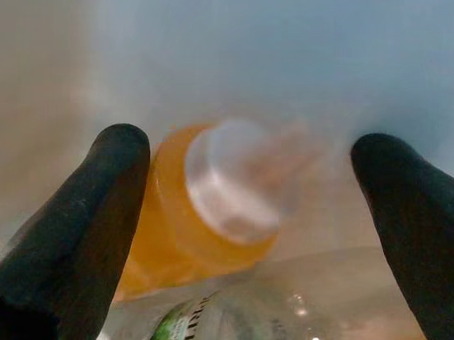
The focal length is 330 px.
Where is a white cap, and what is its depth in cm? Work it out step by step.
Location: (243, 203)
Edge pixels: (185, 170), (295, 192)
Span in pixels = sqrt((295 - 185)^2 + (192 - 170)^2) = 112 px
Actual span: about 3.3 cm
Distance from the camera = focal length * actual span / span in pixels = 330 * 3.3 / 112 = 9.7 cm
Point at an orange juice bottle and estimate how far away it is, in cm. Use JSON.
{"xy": [216, 204], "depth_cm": 9.4}
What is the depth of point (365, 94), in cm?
9.3
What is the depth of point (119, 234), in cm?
7.4
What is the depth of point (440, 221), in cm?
6.5
